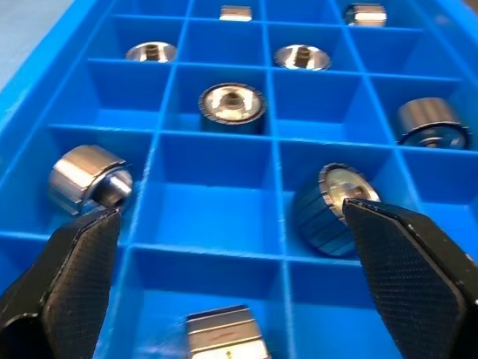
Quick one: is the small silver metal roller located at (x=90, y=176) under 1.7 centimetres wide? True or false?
False
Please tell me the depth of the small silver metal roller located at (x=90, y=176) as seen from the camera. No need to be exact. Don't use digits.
Fourteen centimetres
